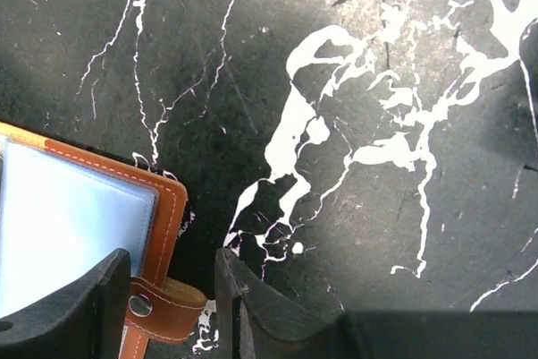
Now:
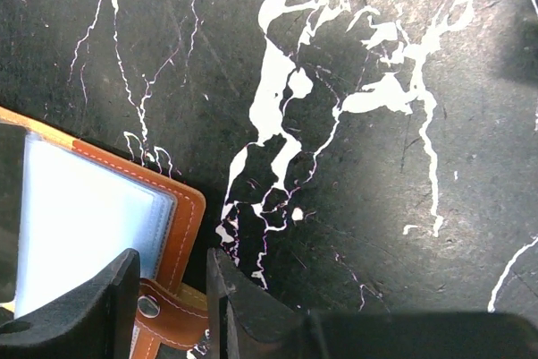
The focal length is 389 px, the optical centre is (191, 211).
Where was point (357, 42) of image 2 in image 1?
[376, 101]
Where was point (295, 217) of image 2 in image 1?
[295, 251]
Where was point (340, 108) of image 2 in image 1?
[352, 158]
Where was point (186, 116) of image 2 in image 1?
[200, 146]
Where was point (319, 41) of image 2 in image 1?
[341, 95]
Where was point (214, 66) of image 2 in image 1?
[235, 102]
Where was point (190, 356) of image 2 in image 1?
out of view
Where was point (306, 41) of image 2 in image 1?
[329, 93]
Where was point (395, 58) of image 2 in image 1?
[407, 121]
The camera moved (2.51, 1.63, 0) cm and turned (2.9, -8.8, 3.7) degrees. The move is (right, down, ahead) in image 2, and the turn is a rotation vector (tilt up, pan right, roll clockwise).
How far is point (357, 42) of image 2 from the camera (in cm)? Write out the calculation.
In image 1: (376, 101)
Lens distortion: small
Corrected for the turn = (376, 101) rotated by (-2.9, 8.8, -3.7) degrees = (444, 99)
Shift in x = 444 - 357 = 87 px
Pixels from centre = 444 - 191 = 253 px
Depth = (focal length * move right - pixels from centre * move ahead) / shift = (389 * 2.51 - 253 * 0) / 87 = (976.39 - 0) / 87 = 976.39 / 87 = 11.2 cm
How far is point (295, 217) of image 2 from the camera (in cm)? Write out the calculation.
In image 1: (295, 251)
Lens distortion: small
Corrected for the turn = (295, 251) rotated by (-2.9, 8.8, -3.7) degrees = (366, 265)
Shift in x = 366 - 295 = 71 px
Pixels from centre = 366 - 191 = 175 px
Depth = (focal length * move right - pixels from centre * move ahead) / shift = (389 * 2.51 - 175 * 0) / 71 = (976.39 - 0) / 71 = 976.39 / 71 = 13.8 cm
